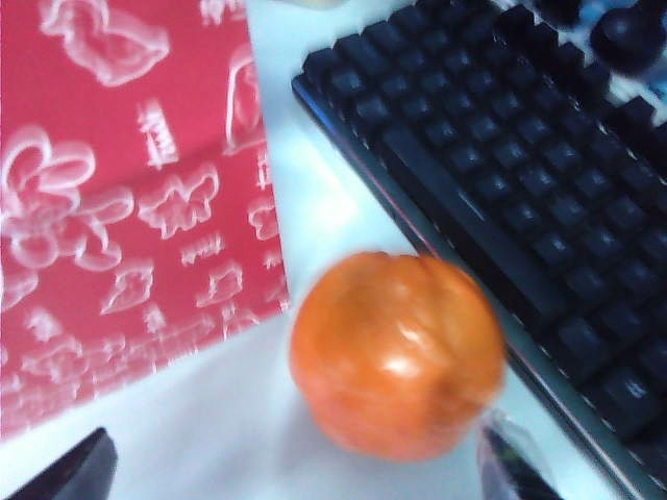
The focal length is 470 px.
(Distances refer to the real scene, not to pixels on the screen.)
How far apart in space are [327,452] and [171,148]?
0.14 m

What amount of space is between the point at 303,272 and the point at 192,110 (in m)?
0.13

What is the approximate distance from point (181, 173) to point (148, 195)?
0.034 feet

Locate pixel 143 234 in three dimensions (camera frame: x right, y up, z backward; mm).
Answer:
(-55, 4, -134)

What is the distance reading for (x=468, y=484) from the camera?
194mm

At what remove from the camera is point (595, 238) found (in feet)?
0.68

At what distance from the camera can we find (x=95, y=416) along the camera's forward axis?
0.20 m

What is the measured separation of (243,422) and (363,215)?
11.8 centimetres

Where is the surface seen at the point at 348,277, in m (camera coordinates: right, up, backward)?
(0.003, -0.010, -0.163)

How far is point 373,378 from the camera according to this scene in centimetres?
14.5

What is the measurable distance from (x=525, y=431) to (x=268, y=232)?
0.14 meters

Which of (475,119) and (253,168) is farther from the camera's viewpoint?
(475,119)

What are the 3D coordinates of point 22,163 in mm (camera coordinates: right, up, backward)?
(-66, 18, -99)

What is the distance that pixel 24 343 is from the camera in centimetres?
14.6

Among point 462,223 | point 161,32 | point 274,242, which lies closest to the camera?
point 161,32

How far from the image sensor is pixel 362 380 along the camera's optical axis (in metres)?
0.15

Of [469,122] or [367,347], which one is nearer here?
[367,347]

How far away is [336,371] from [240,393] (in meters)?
0.07

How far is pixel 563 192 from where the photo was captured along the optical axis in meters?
0.22

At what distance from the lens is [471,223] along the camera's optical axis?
0.697 ft

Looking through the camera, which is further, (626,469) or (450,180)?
(450,180)

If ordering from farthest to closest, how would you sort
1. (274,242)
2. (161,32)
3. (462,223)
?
(462,223) → (274,242) → (161,32)

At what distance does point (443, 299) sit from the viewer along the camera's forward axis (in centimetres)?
15.5
